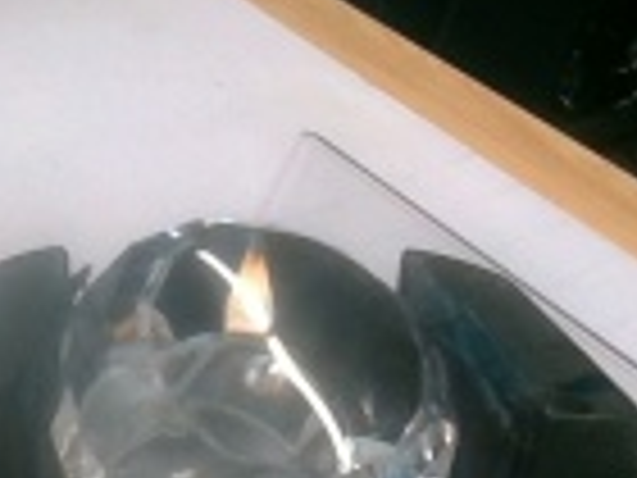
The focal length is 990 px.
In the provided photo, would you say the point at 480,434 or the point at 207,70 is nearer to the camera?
the point at 480,434

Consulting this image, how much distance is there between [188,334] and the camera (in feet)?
0.28

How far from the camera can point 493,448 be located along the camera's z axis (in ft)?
0.27

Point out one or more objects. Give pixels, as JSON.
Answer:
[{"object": "clear faceted knob", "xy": [252, 384]}]

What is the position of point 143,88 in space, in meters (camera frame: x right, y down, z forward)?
(-0.092, -0.078, 0.514)

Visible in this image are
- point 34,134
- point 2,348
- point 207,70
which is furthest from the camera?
point 207,70

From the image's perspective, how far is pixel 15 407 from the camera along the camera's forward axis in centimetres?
7.3

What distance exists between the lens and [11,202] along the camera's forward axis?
41.2 cm

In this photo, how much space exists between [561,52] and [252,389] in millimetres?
1709

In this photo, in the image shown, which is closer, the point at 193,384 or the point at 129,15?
the point at 193,384

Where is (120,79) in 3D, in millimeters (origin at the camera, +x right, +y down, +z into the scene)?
(-105, -84, 515)

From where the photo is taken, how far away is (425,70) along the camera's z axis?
64.0cm

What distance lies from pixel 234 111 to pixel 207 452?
0.44m

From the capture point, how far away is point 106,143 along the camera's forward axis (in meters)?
0.47

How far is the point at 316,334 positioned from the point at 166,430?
0.02 meters

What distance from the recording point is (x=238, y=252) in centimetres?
9.3

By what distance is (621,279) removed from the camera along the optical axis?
46.3 cm
